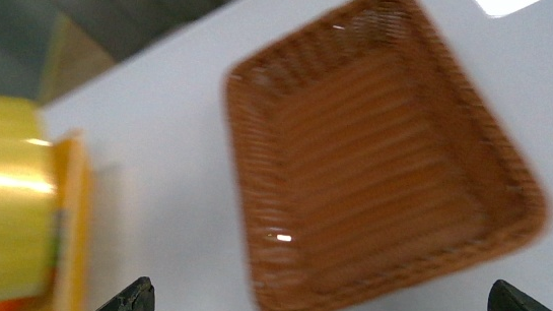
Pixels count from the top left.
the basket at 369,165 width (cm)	23.2
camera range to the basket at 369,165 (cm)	42.1
